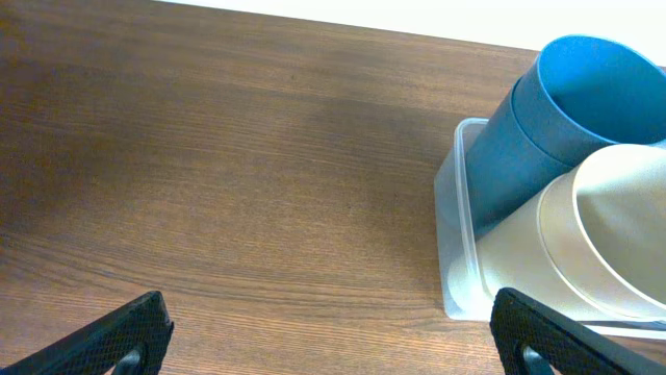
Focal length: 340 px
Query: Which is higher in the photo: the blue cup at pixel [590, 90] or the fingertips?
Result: the blue cup at pixel [590, 90]
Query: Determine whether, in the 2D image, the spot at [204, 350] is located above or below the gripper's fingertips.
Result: below
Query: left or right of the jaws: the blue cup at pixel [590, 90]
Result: right
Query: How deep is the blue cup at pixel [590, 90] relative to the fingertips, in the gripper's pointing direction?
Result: approximately 0.193 m
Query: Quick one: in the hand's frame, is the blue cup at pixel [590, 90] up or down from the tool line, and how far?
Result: 0.027 m up
